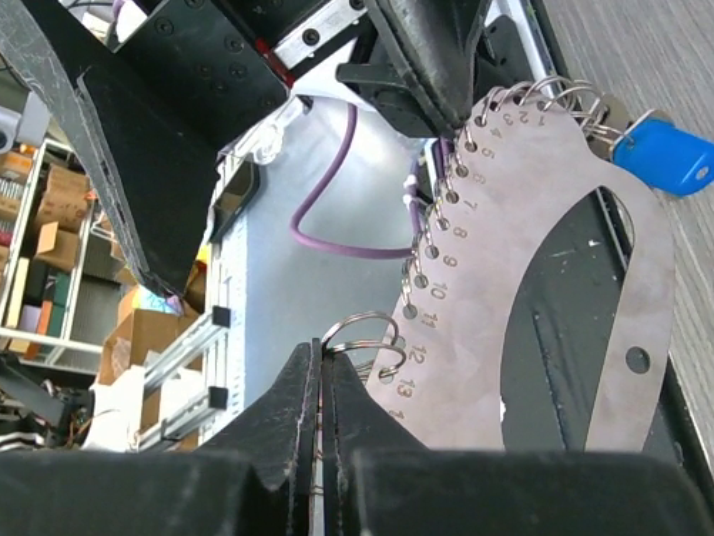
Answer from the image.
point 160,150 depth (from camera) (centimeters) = 17.8
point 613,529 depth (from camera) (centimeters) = 3.2
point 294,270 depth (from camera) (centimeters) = 65.9
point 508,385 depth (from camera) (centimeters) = 38.0
